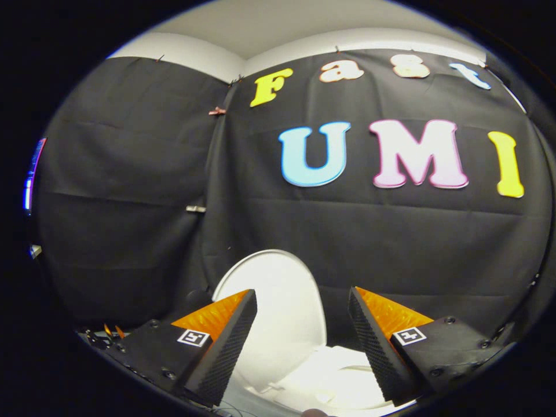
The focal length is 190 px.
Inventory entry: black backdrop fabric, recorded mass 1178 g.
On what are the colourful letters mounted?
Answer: On the black cloth
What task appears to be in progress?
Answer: The gripper appears to be held open in front of a white, rounded object, although the exact task is not clear.
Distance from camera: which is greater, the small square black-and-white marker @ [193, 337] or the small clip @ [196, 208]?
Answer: The small clip is more distant.
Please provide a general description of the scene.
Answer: A wide-angle, circular view shows an area enclosed by black cloth, with colourful letters attached to the cloth. Two dark gripper fingers with orange portions extend into the lower part of the view. A smooth white object with a rounded upper edge stands behind them.
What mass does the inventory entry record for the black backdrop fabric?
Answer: The recorded mass of the black backdrop fabric is 1178 g.
